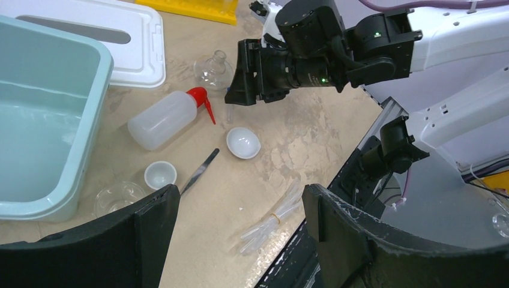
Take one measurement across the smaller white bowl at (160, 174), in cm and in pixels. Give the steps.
Actual span: about 4.5 cm
Opposite edges: (144, 180), (175, 169)
Span in the image = sqrt((175 - 144)^2 + (180 - 169)^2) = 33 px
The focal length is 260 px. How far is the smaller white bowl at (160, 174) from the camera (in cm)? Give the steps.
Depth = focal length * actual span / span in the image = 260 * 4.5 / 33 = 35.5 cm
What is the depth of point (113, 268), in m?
0.080
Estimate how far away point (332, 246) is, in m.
0.106
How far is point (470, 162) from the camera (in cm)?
71.6
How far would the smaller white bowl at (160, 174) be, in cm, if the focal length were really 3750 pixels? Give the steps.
Depth = focal length * actual span / span in the image = 3750 * 4.5 / 33 = 511.4 cm
